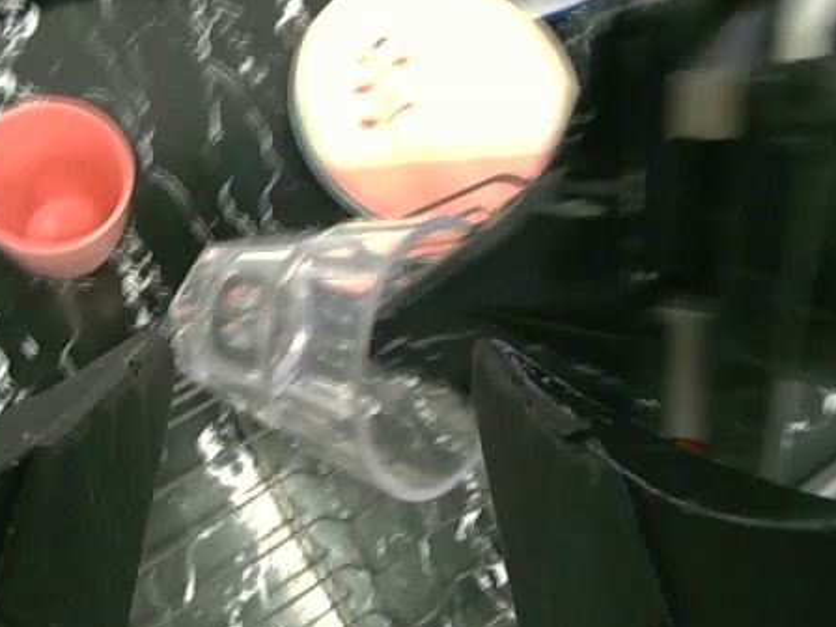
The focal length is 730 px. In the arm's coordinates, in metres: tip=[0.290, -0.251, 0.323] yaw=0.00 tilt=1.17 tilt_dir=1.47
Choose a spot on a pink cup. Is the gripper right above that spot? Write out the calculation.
Pink cup: pixel (47, 167)
Where the gripper would land: (200, 431)
Offset right in the image ≈ -0.099 m
Offset up in the image ≈ 0.137 m
Image right, in the arm's axes = (cos(yaw), sin(yaw)) = (cos(0.00), sin(0.00)) = (1.000, 0.000)
Image up, in the arm's axes = (-sin(yaw), cos(yaw)) = (0.000, 1.000)
Move = offset right × image right + offset up × image up = -0.099 × (1.000, 0.000) + 0.137 × (0.000, 1.000) = (-0.099, 0.137) m
Goal = tip + move = (0.290, -0.251) + (-0.099, 0.137) = (0.191, -0.114) m
Length of the move = √((-0.099)² + 0.137²) = 0.169 m
Lined up (within 0.02 m)? 0.169 ≥ 0.02, so no
